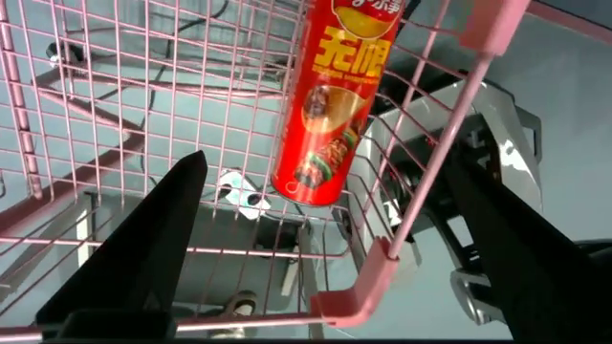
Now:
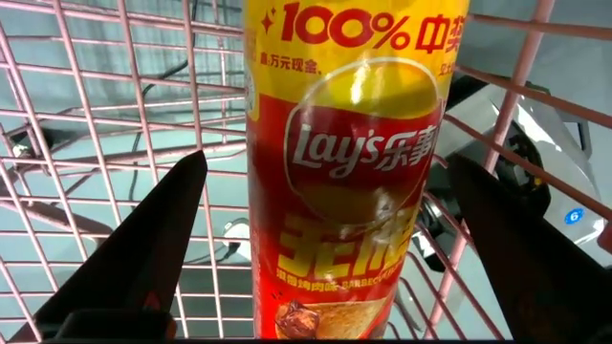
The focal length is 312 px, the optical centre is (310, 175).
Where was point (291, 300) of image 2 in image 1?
[316, 84]
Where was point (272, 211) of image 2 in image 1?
[320, 27]
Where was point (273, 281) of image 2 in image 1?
[309, 75]
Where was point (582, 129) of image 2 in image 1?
[537, 136]
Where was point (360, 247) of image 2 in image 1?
[358, 52]
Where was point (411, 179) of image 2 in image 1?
[388, 20]
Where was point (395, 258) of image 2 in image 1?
[373, 72]
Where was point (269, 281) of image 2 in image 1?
[306, 76]
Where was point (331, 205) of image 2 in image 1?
[351, 23]
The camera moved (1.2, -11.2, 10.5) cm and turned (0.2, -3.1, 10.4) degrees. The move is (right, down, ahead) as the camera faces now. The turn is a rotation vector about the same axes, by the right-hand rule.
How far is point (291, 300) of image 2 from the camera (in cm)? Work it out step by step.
Same point in image 1: (316, 84)
Lens distortion: small
With the camera's turn undone = (316, 84) rotated by (-0.2, 3.1, -10.4) degrees = (316, 84)
Disparity in y = 84 − 300 = -216 px
Pixels from centre = 84 − 175 = -91 px
Depth = (focal length × move down − pixels from centre × move ahead) ÷ disparity = (312 × (-11.2) − (-91) × 10.5) ÷ (-216) = (-3494.4 − (-955.5)) ÷ (-216) = -2538.9 ÷ (-216) = 11.8 cm
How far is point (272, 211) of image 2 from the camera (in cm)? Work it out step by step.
Same point in image 1: (320, 27)
Lens distortion: small
With the camera's turn undone = (320, 27) rotated by (-0.2, 3.1, -10.4) degrees = (310, 27)
Disparity in y = 27 − 211 = -184 px
Pixels from centre = 27 − 175 = -148 px
Depth = (focal length × move down − pixels from centre × move ahead) ÷ disparity = (312 × (-11.2) − (-148) × 10.5) ÷ (-184) = (-3494.4 − (-1554)) ÷ (-184) = -1940.4 ÷ (-184) = 10.5 cm
